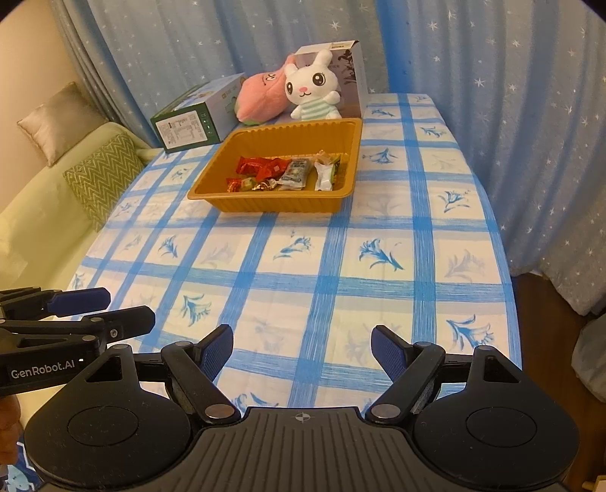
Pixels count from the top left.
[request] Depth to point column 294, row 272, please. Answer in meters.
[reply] 0.378
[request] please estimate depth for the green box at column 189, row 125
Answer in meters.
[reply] 0.646
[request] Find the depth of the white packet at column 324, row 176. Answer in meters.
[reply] 0.451
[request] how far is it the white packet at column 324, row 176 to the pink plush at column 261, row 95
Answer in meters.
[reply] 0.353
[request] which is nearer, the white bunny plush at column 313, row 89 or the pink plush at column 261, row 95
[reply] white bunny plush
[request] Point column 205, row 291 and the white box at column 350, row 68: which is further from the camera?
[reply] white box at column 350, row 68
